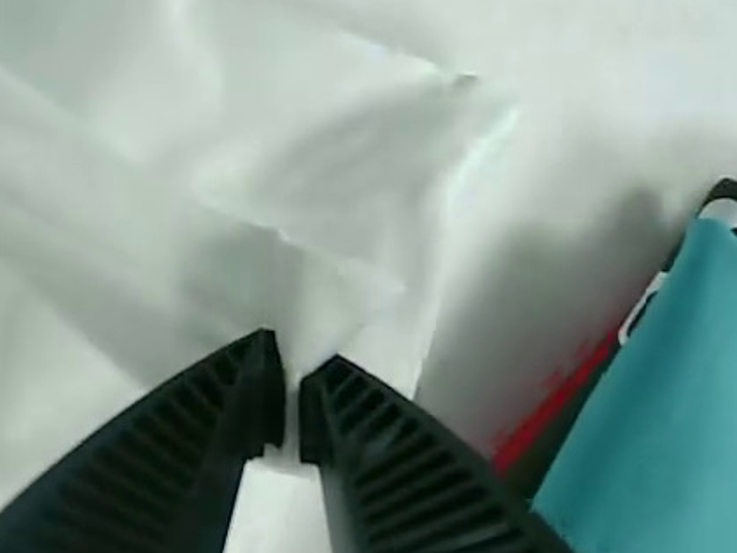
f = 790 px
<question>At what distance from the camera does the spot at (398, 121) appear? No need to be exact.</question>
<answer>19 cm.</answer>
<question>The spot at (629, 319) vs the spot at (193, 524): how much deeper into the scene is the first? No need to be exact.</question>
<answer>11 cm.</answer>
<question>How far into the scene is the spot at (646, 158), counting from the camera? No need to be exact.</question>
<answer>22 cm.</answer>
